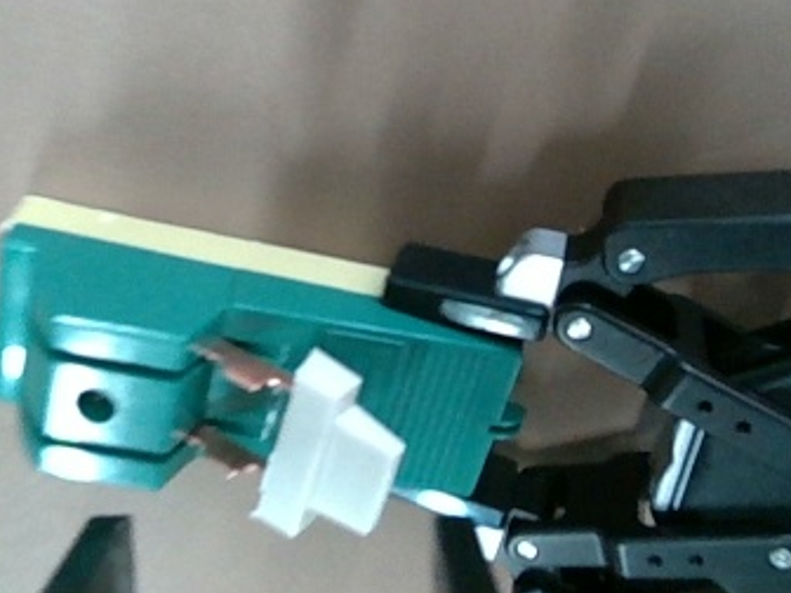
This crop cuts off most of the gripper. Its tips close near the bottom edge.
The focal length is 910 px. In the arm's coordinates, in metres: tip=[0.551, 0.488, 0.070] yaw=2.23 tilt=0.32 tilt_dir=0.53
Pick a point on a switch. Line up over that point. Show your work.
Switch: at (205, 356)
Where the gripper would land: (287, 508)
Gap right in the picture: about -0.018 m
Gap up in the picture: about 0.022 m
Picture right, in the arm's axes = (cos(yaw), sin(yaw)) = (cos(2.23), sin(2.23)) = (-0.612, 0.790)
Picture up, in the arm's axes = (-sin(yaw), cos(yaw)) = (-0.790, -0.612)
Move = gap right * picture right + gap up * picture up = -0.018 * (-0.612, 0.790) + 0.022 * (-0.790, -0.612) = (-0.006, -0.028) m
Goal = tip + move = (0.551, 0.488) + (-0.006, -0.028) = (0.545, 0.460) m
Distance to move = sqrt((-0.006)^2 + (-0.028)^2) = 0.029 m
Lined up to begin with (within 0.02 m)? 0.029 >= 0.02, so no
